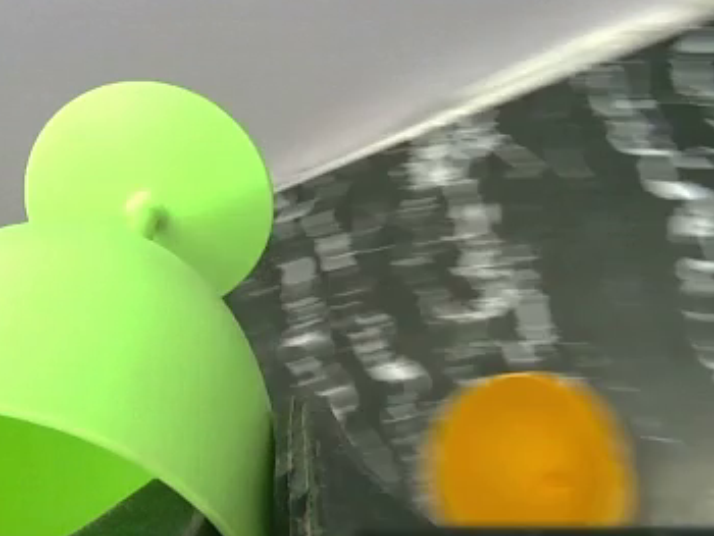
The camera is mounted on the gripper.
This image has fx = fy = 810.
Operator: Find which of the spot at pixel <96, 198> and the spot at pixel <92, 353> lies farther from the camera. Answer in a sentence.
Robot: It would be the spot at pixel <96, 198>.
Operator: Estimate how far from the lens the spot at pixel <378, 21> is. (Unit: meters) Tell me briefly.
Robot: Close to 0.546m.
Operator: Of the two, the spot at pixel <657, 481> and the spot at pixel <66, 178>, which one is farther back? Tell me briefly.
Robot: the spot at pixel <657, 481>
